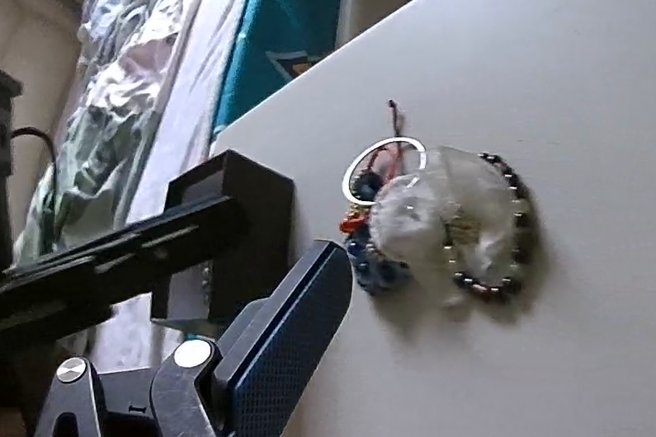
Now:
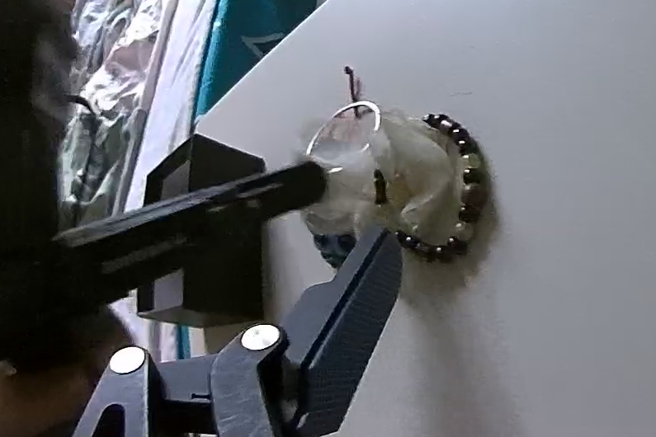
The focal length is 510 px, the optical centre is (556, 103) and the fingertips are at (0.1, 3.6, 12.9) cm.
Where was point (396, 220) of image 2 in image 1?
[462, 262]
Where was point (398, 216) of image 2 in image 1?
[464, 258]
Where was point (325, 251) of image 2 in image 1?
[366, 280]
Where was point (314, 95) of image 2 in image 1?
[353, 124]
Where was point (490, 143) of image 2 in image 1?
[540, 190]
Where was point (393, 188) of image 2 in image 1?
[452, 228]
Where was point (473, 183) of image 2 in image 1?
[523, 227]
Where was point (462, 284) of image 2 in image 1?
[514, 323]
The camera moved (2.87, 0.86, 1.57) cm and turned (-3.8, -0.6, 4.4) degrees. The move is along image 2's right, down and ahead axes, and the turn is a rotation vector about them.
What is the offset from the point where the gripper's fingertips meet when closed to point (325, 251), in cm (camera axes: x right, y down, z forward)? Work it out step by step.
Same point in image 1: (366, 280)
Lens distortion: too large to triangulate
Depth ≈ 22.9 cm
Right of the camera ≈ -11.6 cm
Down from the camera ≈ 7.5 cm
Offset = (right, down, depth) - fingertips = (-11.6, 7.5, 22.9) - (0.1, 3.6, 12.9) = (-11.7, 3.9, 10.0) cm
Between the fingers? no
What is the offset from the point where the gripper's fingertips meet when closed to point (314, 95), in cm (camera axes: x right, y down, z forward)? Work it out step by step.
Same point in image 1: (353, 124)
Lens distortion: too large to triangulate
Depth ≈ 30.6 cm
Right of the camera ≈ -15.8 cm
Down from the camera ≈ -0.5 cm
Offset = (right, down, depth) - fingertips = (-15.8, -0.5, 30.6) - (0.1, 3.6, 12.9) = (-15.9, -4.1, 17.7) cm
Between the fingers? no
